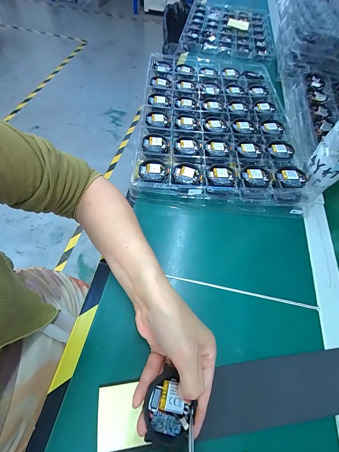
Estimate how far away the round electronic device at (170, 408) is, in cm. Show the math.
Opposite edges: (171, 365), (166, 449)
Actual span ~ 7.4 cm
Apparent span = sqrt((171 - 166)**2 + (449 - 365)**2) = 84 px
Focal length ~ 210 px
Distance from the camera = focal length * actual span / apparent span = 210 * 7.4 / 84 = 18.5 cm
